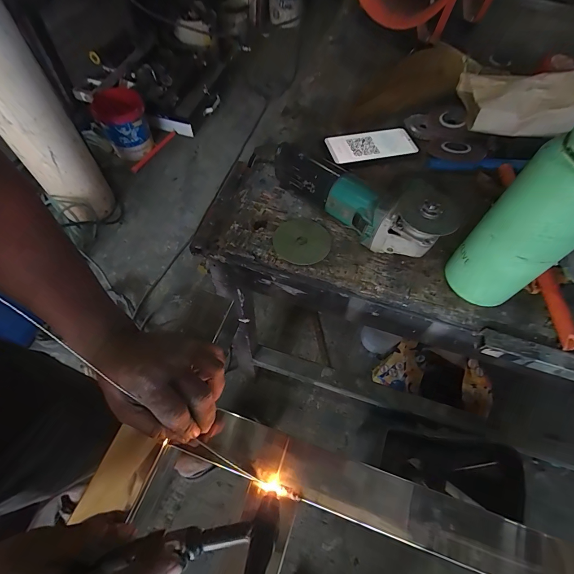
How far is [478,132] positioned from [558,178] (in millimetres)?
326

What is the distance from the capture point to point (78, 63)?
1354 mm

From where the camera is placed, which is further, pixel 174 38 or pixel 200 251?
pixel 174 38

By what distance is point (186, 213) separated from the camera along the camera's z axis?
134.5 cm

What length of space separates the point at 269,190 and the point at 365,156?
0.555ft

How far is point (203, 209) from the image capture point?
4.389 ft

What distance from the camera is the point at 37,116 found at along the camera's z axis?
0.945 m

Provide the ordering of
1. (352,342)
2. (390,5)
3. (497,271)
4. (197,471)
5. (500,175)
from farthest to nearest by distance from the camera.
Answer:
(352,342), (197,471), (390,5), (500,175), (497,271)

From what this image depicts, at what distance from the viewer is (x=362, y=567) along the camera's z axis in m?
0.853

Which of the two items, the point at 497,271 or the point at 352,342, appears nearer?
the point at 497,271

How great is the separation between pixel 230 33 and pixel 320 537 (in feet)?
7.457

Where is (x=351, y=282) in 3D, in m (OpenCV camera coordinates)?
(0.087, -0.006, 0.444)

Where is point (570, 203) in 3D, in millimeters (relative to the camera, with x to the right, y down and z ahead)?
(254, -75, 294)

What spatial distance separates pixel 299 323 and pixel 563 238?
33.80 inches

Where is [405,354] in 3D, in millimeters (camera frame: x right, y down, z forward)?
(374, 213, 1038)

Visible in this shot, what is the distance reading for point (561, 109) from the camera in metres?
0.529

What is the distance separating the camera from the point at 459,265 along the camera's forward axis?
1.374 ft

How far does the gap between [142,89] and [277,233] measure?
1435 millimetres

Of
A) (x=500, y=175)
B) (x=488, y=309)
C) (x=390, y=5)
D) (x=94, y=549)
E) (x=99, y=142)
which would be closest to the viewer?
(x=94, y=549)

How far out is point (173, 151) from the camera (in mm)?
1524

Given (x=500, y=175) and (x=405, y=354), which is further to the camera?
(x=405, y=354)

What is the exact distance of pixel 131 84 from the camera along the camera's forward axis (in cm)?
138.6

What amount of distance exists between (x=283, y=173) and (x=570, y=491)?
3.968 ft
